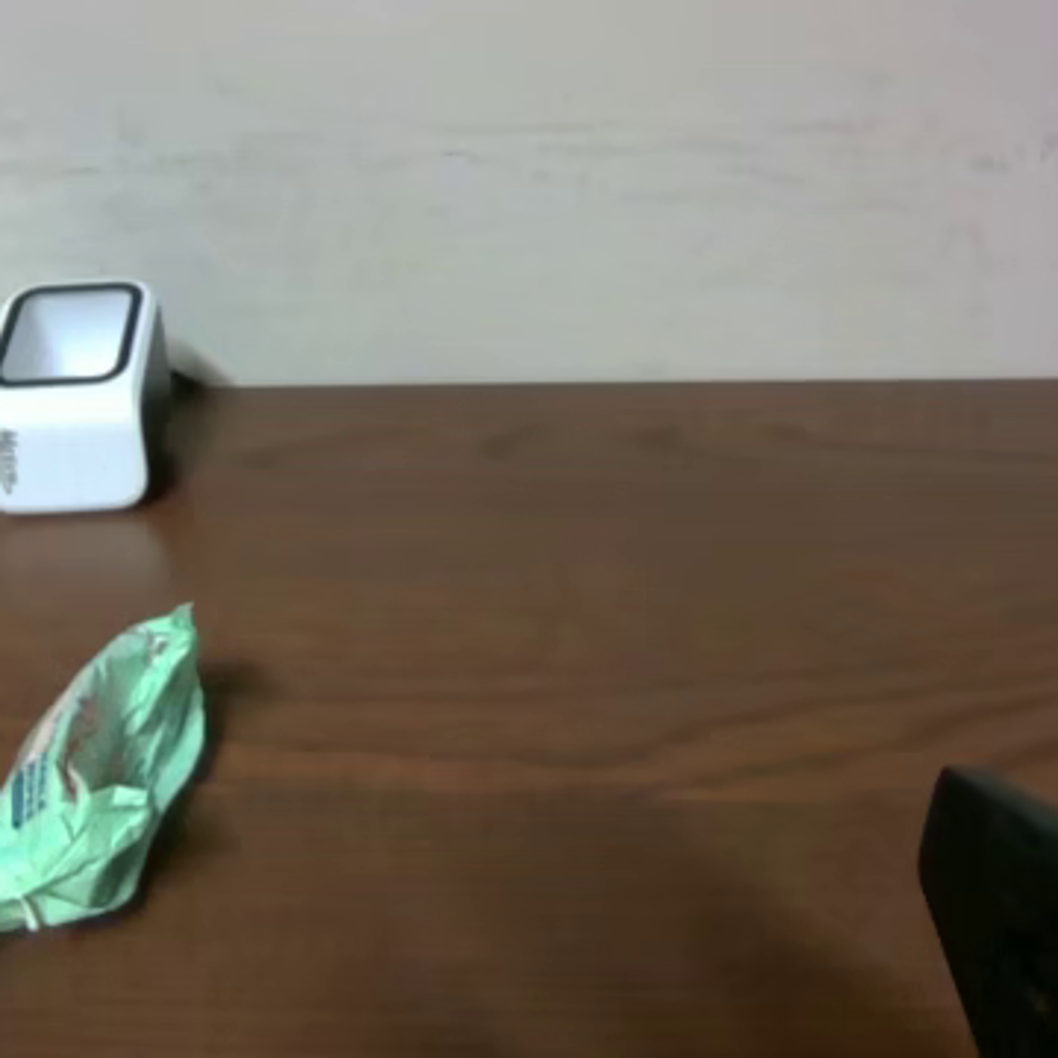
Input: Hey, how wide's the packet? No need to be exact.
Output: about 5 cm
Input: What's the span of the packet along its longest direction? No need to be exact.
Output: about 11 cm
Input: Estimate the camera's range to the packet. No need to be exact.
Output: about 29 cm
